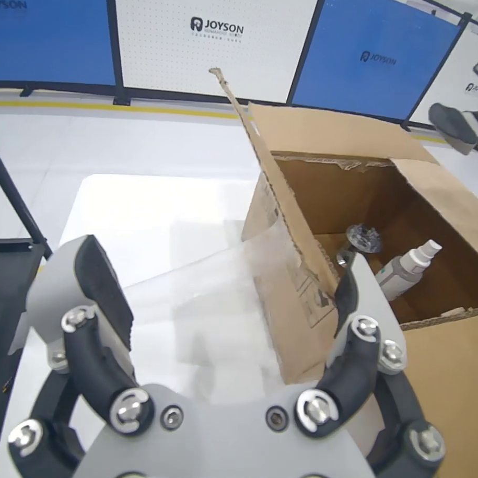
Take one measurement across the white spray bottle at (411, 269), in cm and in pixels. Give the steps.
Real size: about 3.6 cm
Endpoints: (401, 255), (419, 280)
Size in pixels = sqrt((419 - 401)^2 + (280 - 255)^2) = 31 px
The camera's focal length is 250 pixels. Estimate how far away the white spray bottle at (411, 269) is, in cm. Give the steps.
Distance from the camera = focal length * real size / size in pixels = 250 * 3.6 / 31 = 29.0 cm
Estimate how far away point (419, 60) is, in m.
2.209
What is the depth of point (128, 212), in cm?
42.4
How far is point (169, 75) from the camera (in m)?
2.021
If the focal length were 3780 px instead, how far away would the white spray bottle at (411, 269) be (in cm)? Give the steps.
Distance from the camera = focal length * real size / size in pixels = 3780 * 3.6 / 31 = 439.0 cm
